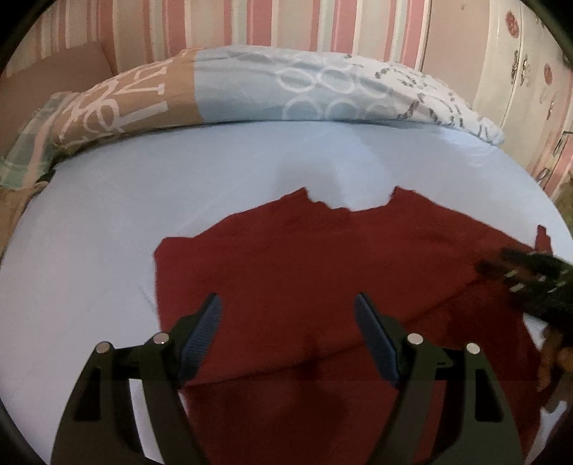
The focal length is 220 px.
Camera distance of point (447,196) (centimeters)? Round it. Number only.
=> 31
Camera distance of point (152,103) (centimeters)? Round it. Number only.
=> 37
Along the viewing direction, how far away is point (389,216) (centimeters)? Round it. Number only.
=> 25
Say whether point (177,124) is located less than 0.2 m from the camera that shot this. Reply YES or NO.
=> NO.
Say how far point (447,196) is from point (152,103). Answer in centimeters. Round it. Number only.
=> 64
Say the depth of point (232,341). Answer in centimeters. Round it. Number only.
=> 14
